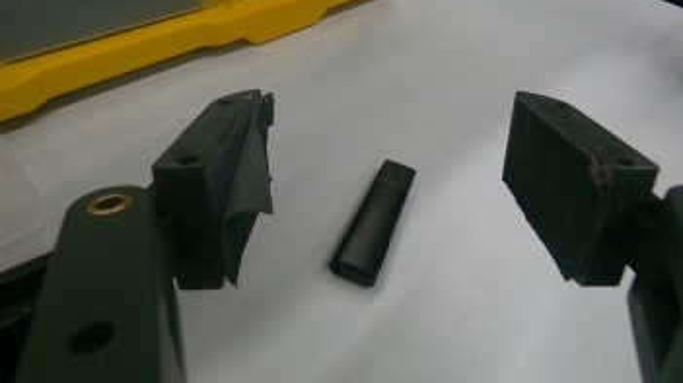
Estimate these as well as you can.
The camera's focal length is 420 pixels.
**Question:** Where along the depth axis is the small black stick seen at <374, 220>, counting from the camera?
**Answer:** 167 millimeters

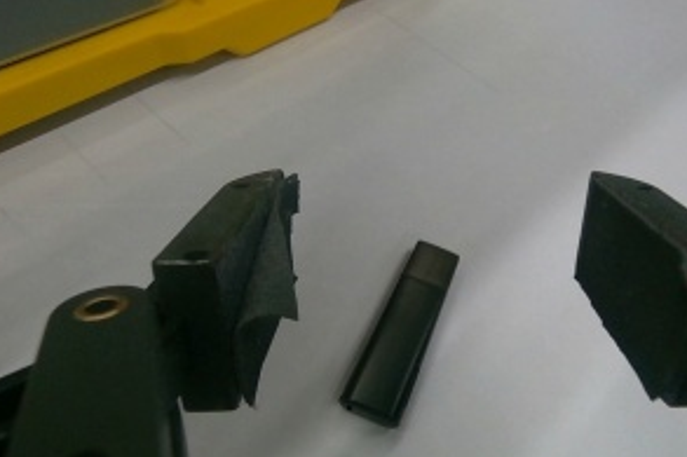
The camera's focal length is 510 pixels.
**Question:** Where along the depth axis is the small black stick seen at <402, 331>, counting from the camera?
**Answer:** 152 millimeters

